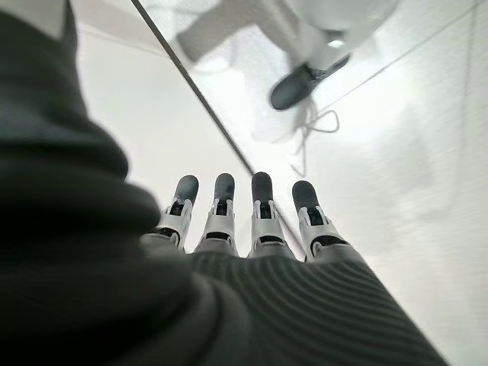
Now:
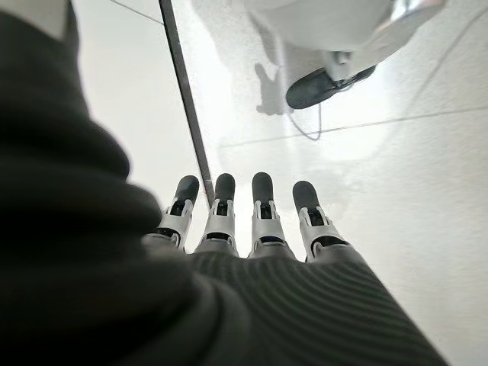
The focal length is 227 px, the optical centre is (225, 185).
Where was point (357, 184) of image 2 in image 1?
[432, 121]
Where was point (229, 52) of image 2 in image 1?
[233, 51]
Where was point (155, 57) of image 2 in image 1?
[166, 78]
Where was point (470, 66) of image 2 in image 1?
out of view
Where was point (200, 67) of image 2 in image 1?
[209, 79]
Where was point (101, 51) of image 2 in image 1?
[115, 75]
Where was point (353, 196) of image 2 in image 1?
[433, 137]
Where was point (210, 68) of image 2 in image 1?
[219, 74]
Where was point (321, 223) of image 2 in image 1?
on the gripper
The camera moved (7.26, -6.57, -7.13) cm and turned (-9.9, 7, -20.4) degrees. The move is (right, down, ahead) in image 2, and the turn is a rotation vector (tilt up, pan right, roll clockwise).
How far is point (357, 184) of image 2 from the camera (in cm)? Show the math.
Same point in image 1: (432, 121)
Lens distortion: small
Corrected for the turn = (432, 121) rotated by (9.9, -7, 20.4) degrees = (407, 155)
Parallax in x = 407 − 357 = 50 px
Pixels from centre = 407 − 225 = 182 px
Depth = (focal length × move right − pixels from centre × move ahead) ÷ parallax = (227 × 7.26 − 182 × (-7.13)) ÷ 50 = (1648.02 − (-1297.66)) ÷ 50 = 2945.68 ÷ 50 = 58.9 cm
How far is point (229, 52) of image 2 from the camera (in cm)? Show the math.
Same point in image 1: (233, 51)
Lens distortion: small
Corrected for the turn = (233, 51) rotated by (9.9, -7, 20.4) degrees = (264, 2)
Parallax in y = 2 − 52 = -50 px
Pixels from centre = 2 − 185 = -183 px
Depth = (focal length × move down − pixels from centre × move ahead) ÷ parallax = (227 × (-6.57) − (-183) × (-7.13)) ÷ (-50) = (-1491.39 − 1304.79) ÷ (-50) = -2796.18 ÷ (-50) = 55.9 cm
